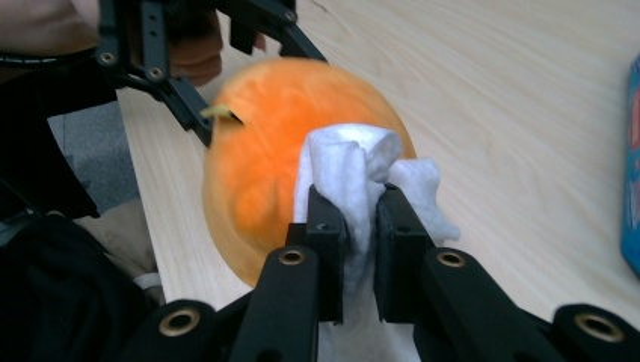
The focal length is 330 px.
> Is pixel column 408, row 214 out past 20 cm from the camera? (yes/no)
no
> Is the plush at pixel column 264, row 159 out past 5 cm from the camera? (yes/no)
yes
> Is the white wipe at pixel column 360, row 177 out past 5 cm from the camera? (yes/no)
yes
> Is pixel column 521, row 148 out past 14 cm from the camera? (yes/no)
yes
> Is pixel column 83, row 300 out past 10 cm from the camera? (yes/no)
yes
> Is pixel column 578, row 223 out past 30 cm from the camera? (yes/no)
no
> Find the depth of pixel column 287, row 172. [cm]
around 10.9 cm
